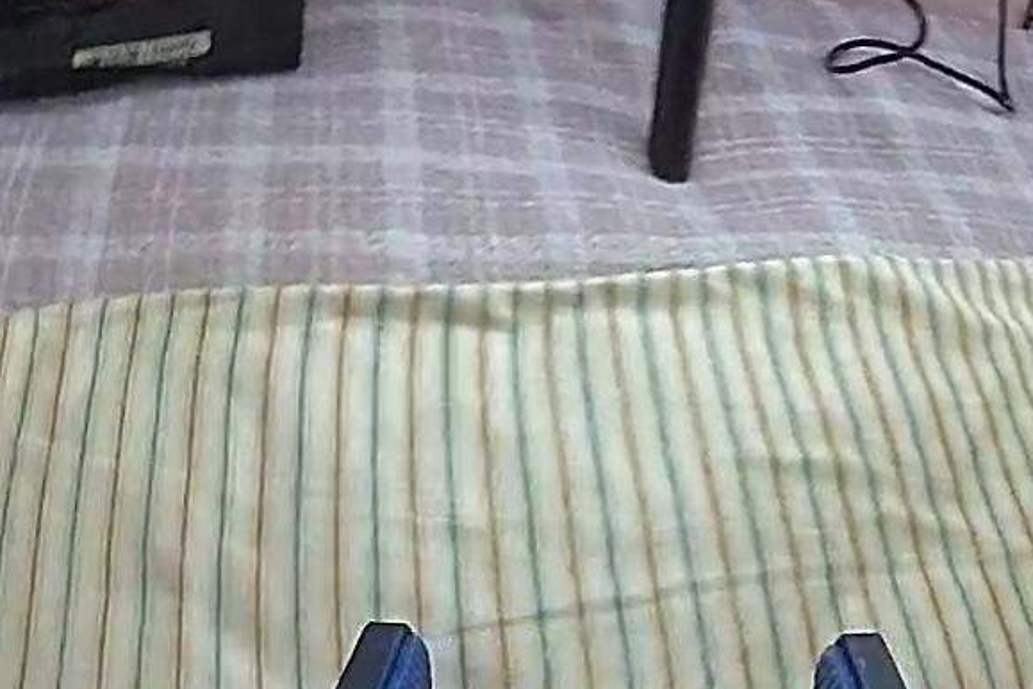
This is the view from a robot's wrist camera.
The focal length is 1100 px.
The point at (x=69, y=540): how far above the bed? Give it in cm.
0.0
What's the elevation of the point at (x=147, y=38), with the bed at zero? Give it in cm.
1.8
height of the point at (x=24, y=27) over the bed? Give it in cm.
2.6
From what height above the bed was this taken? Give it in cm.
23.0
